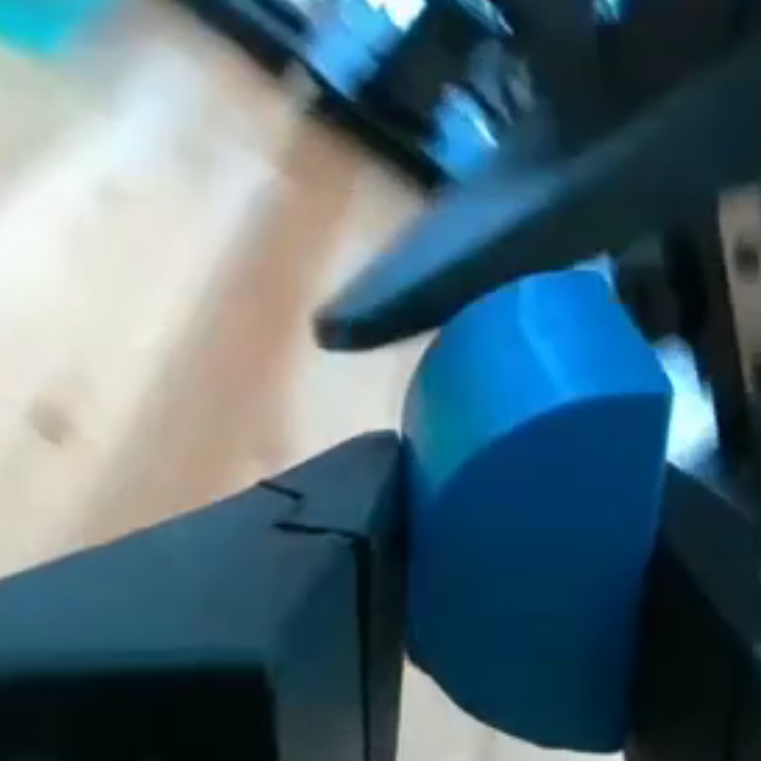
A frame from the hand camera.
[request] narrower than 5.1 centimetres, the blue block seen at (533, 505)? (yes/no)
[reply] Yes
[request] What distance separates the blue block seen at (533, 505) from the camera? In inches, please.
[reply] 3.0 inches
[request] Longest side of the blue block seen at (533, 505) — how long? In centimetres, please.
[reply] 4.4 centimetres
